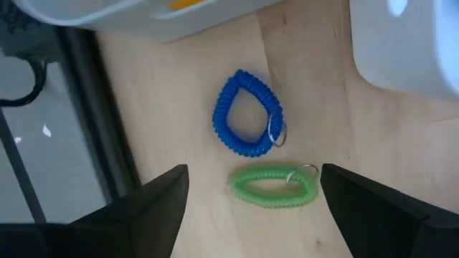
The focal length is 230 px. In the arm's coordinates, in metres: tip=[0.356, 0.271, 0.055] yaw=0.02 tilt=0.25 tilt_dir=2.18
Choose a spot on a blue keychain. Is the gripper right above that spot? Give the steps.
Blue keychain: at (247, 123)
Where the gripper would land: (256, 150)
Error right in the picture: about -0.007 m
Error up in the picture: about 0.017 m
Picture right, in the arm's axes = (cos(yaw), sin(yaw)) = (cos(0.02), sin(0.02)) = (1.000, 0.020)
Picture up, in the arm's axes = (-sin(yaw), cos(yaw)) = (-0.020, 1.000)
Move = error right * picture right + error up * picture up = -0.007 * (1.000, 0.020) + 0.017 * (-0.020, 1.000) = (-0.007, 0.017) m
New position = tip + move = (0.356, 0.271) + (-0.007, 0.017) = (0.349, 0.288) m
Length of the move = sqrt((-0.007)^2 + 0.017^2) = 0.018 m
Lined up (within 0.02 m)? 0.018 < 0.02, so yes
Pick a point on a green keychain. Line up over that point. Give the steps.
Green keychain: at (273, 187)
Where the gripper would land: (256, 150)
Error right in the picture: about 0.012 m
Error up in the picture: about -0.026 m
Picture right, in the arm's axes = (cos(yaw), sin(yaw)) = (cos(0.02), sin(0.02)) = (1.000, 0.020)
Picture up, in the arm's axes = (-sin(yaw), cos(yaw)) = (-0.020, 1.000)
Move = error right * picture right + error up * picture up = 0.012 * (1.000, 0.020) + (-0.026) * (-0.020, 1.000) = (0.013, -0.026) m
New position = tip + move = (0.356, 0.271) + (0.013, -0.026) = (0.369, 0.245) m
Length of the move = sqrt(0.013^2 + (-0.026)^2) = 0.029 m
Lined up before moving (within 0.02 m)? 0.029 >= 0.02, so no
